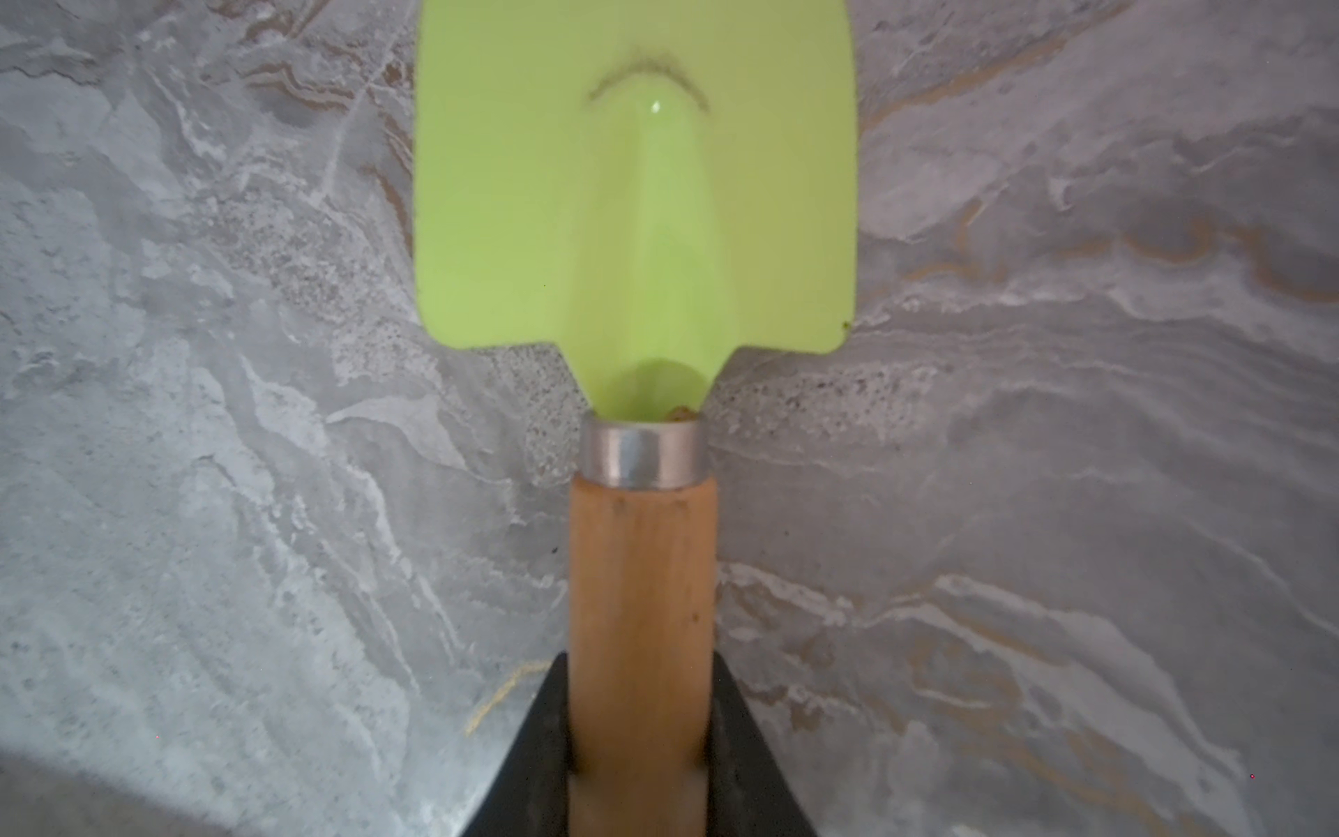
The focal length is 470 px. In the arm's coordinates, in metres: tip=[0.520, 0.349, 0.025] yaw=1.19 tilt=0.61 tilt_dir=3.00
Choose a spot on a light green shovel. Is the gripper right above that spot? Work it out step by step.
Light green shovel: at (636, 217)
Going straight down, the gripper lands at: (645, 680)
Error right in the image ≈ 0.004 m
Error up in the image ≈ 0.075 m
Image right, in the arm's axes = (cos(yaw), sin(yaw)) = (cos(1.19), sin(1.19)) = (0.372, 0.928)
Image up, in the arm's axes = (-sin(yaw), cos(yaw)) = (-0.928, 0.372)
Move = error right * image right + error up * image up = 0.004 * (0.372, 0.928) + 0.075 * (-0.928, 0.372) = (-0.068, 0.032) m
Goal = tip + move = (0.520, 0.349) + (-0.068, 0.032) = (0.452, 0.381) m
Length of the move = sqrt((-0.068)^2 + 0.032^2) = 0.075 m
Lined up (within 0.02 m)? 0.075 >= 0.02, so no
